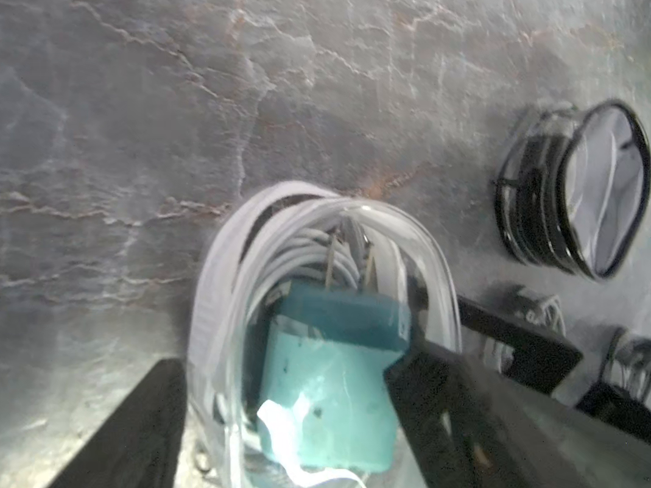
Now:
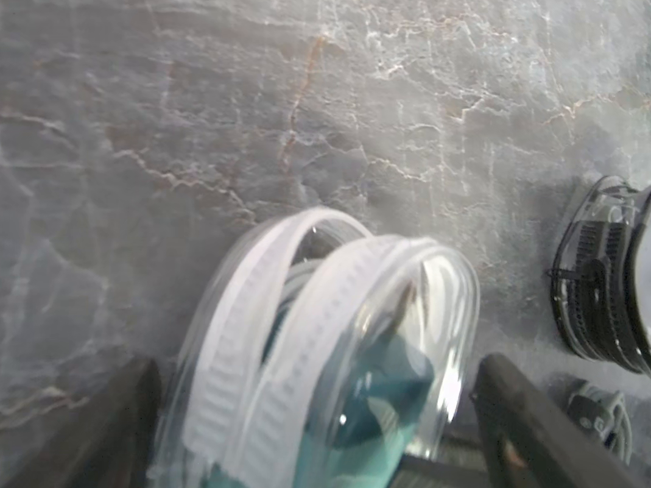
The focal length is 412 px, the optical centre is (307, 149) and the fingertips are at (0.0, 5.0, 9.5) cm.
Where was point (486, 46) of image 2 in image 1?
out of view
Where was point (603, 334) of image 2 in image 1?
[538, 237]
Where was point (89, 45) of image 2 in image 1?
out of view
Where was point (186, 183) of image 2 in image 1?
[138, 40]
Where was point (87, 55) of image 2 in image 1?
out of view
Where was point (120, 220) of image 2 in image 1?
[77, 63]
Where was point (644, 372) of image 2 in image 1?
[576, 272]
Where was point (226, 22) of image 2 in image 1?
out of view
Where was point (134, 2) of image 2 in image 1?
out of view
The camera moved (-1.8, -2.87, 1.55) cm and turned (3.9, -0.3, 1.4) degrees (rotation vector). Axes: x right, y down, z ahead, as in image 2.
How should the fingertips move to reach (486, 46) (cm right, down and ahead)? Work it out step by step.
In image 1: out of view, so can't triangulate
Depth ≈ 19.2 cm
Right of the camera ≈ 8.4 cm
Down from the camera ≈ -4.5 cm
From the fingertips = (right, down, depth) - fingertips = (8.4, -4.5, 19.2) - (0.0, 5.0, 9.5) = (8.4, -9.5, 9.7) cm
If I closed now, would that point be between the fingertips? no
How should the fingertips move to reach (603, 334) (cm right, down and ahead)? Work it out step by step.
In image 1: (538, 237)
Lens distortion: small
Without the rotation = (538, 237) rotated by (-3.9, 0.3, -1.4) degrees = (547, 261)
Disparity in y = 261 - 334 = -73 px
Pixels from centre = 261 - 149 = 112 px
Depth = (focal length × move down - pixels from centre × move ahead) / disparity = (412 × (-2.87) - 112 × 1.55) / (-73) = (-1182.44 - 173.6) / (-73) = -1356.04 / (-73) = 18.6 cm
Right of the camera ≈ 13.4 cm
Down from the camera ≈ 7.8 cm
From the fingertips = (right, down, depth) - fingertips = (13.4, 7.8, 18.6) - (0.0, 5.0, 9.5) = (13.4, 2.8, 9.1) cm
If I closed now, would that point be between the fingertips? no
